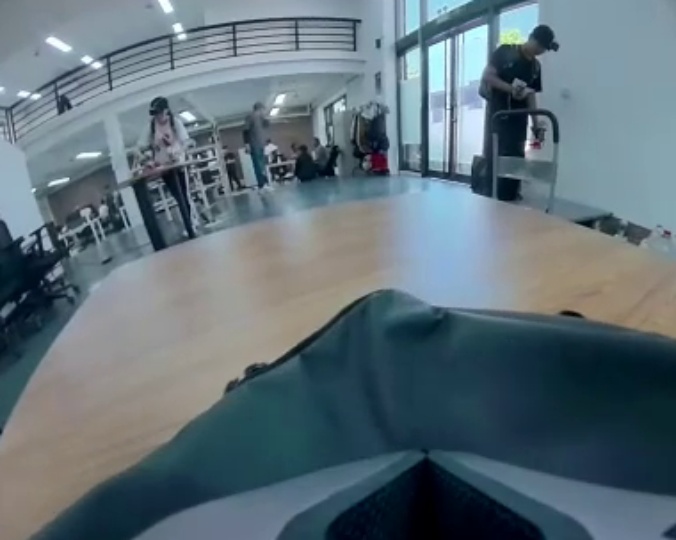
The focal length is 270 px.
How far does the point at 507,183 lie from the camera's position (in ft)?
6.087

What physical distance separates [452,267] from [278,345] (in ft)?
0.755

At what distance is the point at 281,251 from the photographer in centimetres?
47.9

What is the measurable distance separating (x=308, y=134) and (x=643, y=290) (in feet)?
22.145

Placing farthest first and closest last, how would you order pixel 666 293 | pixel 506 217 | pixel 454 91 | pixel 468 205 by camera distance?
pixel 454 91
pixel 468 205
pixel 506 217
pixel 666 293

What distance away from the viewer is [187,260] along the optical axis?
1.822 ft

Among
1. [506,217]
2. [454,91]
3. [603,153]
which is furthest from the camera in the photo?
[454,91]

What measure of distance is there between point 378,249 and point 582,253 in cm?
33.2

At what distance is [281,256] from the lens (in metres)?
0.457

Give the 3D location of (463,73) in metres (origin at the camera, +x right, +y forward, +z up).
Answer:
(1.660, 3.435, 3.109)

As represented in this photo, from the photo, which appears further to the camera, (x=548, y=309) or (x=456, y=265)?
(x=456, y=265)

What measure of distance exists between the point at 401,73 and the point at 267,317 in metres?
6.270

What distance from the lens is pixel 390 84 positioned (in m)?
5.025

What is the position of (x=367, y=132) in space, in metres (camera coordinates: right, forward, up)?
(0.485, 5.447, 2.876)

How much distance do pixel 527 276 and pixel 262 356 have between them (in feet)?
1.019

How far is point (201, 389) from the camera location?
8.58 inches

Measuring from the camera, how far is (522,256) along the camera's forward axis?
0.323 meters

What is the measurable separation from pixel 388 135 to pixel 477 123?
2291 mm

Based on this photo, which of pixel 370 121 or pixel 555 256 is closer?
pixel 555 256

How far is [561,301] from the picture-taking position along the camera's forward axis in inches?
8.52

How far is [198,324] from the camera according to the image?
1.047ft

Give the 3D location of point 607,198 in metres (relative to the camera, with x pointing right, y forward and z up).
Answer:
(2.343, 1.642, 0.802)
